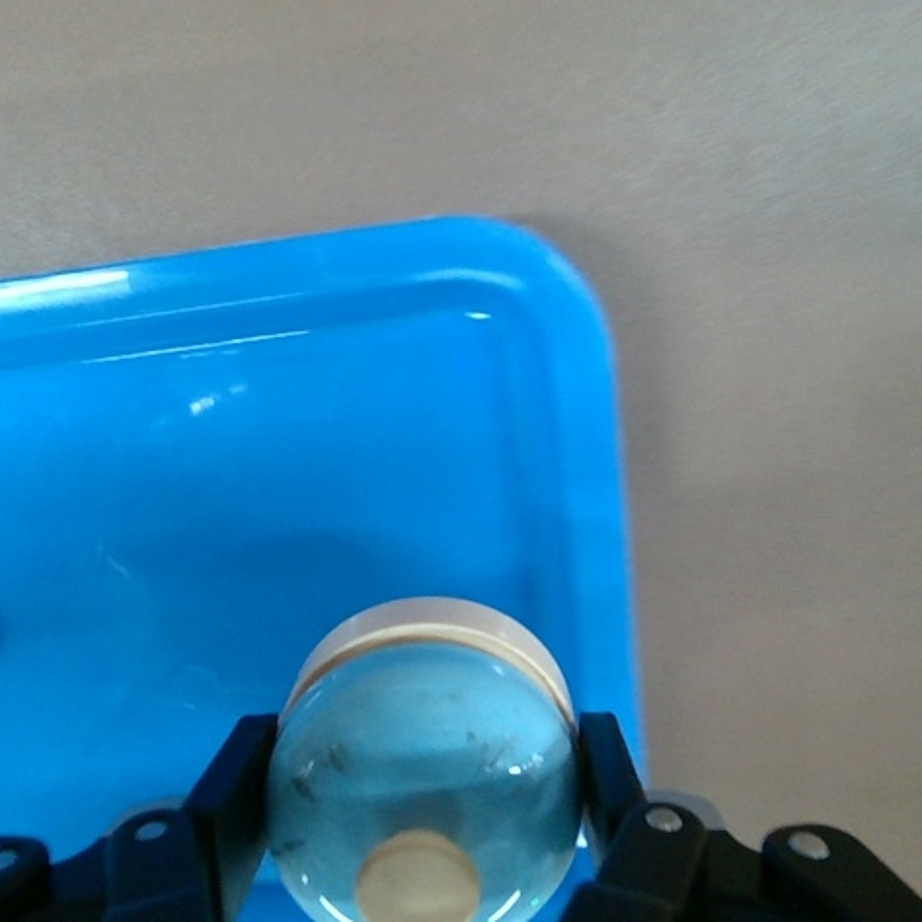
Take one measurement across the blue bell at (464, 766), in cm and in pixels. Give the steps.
True size ≈ 5.5 cm
Edges: (269, 766), (579, 766)
Apparent size = 579 - 269 = 310 px
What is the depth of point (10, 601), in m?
0.239
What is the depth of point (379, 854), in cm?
11.6
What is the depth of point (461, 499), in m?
0.223
